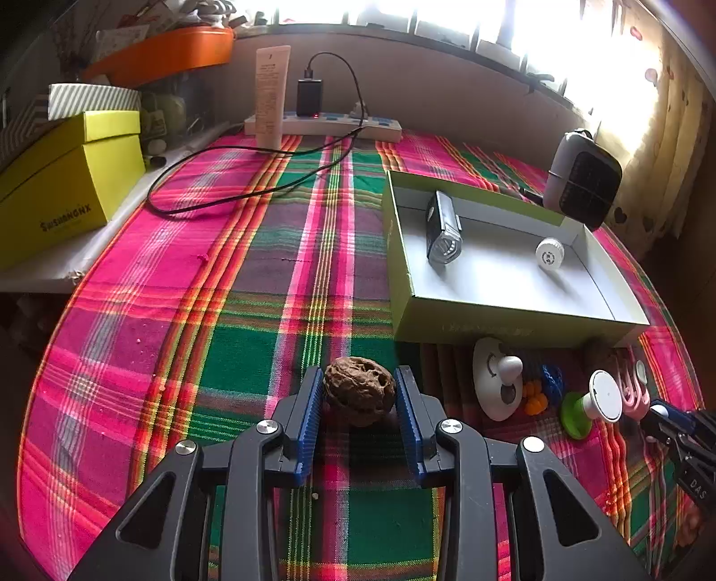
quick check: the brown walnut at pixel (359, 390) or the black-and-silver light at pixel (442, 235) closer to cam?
The brown walnut.

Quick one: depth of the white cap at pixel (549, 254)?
About 20.0 cm.

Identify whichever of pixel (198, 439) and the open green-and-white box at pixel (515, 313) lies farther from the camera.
The open green-and-white box at pixel (515, 313).

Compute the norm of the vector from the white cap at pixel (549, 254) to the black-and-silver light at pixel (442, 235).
About 11.8 cm.

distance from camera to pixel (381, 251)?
About 19.4 cm.

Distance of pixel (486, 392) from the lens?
About 11.3 cm.

